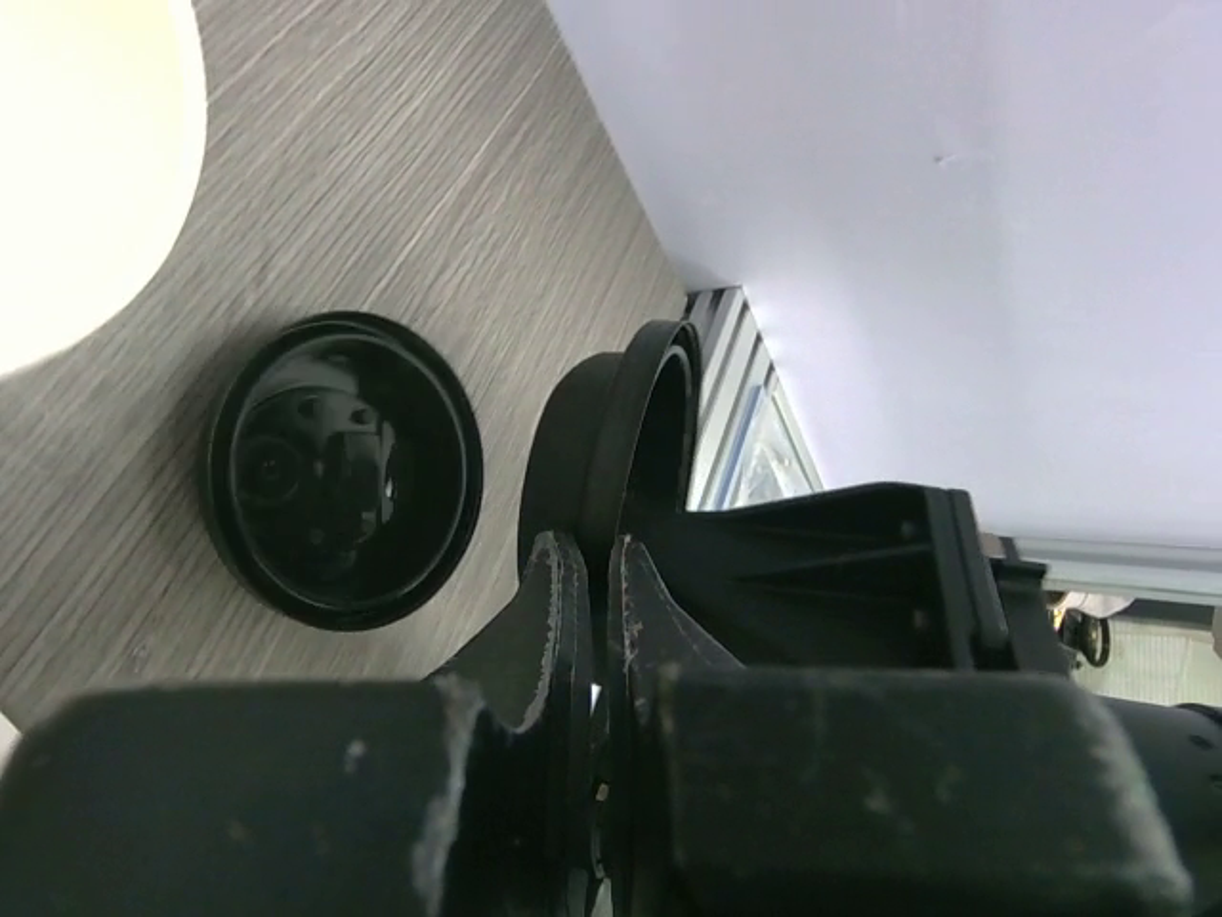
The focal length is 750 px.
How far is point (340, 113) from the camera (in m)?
0.230
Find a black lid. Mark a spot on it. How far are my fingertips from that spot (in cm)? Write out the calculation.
Where the fingertips would meet: at (595, 554), depth ≈ 14.9 cm
Black lid: at (340, 444), depth ≈ 22.3 cm
Forward = object depth - fingertip depth = 22.3 - 14.9 = 7.4 cm
Right of the fingertips ≈ -7.8 cm
Down from the fingertips ≈ -2.4 cm
Total distance = √(forward² + right² + down²) = √(7.4² + (-7.8)² + (-2.4)²) = 11.0 cm
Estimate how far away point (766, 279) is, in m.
0.479
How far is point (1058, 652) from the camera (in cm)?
15.2
